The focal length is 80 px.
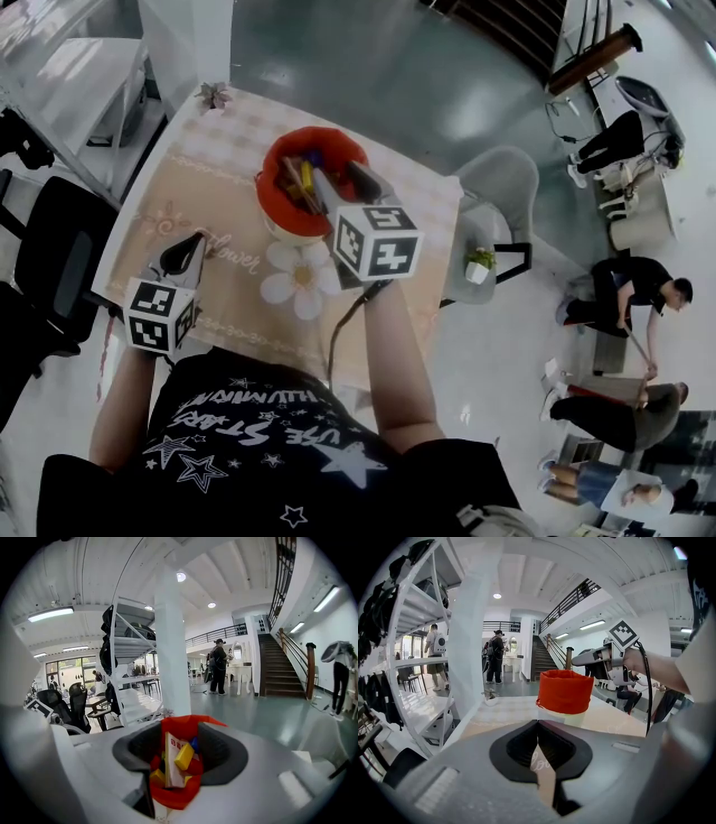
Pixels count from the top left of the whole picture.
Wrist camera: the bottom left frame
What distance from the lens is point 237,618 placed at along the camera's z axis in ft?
12.864

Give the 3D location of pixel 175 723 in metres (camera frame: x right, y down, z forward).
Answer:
(-0.011, 0.110, 0.200)

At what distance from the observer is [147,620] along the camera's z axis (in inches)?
40.87

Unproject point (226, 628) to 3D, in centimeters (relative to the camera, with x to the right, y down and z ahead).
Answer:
(291.1, -332.8, 446.0)

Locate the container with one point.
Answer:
(171, 798)

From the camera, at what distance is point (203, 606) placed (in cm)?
415.3

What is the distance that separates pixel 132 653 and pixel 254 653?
2826mm

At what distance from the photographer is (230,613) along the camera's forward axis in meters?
3.971

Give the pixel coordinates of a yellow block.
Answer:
(185, 756)

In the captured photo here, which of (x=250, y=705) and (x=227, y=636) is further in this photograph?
(x=227, y=636)

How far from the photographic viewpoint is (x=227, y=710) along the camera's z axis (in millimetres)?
1429

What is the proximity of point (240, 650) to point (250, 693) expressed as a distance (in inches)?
54.63

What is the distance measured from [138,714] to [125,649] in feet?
2.898

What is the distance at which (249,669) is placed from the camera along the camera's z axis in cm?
195.0

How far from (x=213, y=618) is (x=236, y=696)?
17.429ft

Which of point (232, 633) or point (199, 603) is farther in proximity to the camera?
point (232, 633)

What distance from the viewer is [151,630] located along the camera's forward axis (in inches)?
36.98

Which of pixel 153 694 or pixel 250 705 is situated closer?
pixel 250 705

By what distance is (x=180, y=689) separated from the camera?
86.1 centimetres
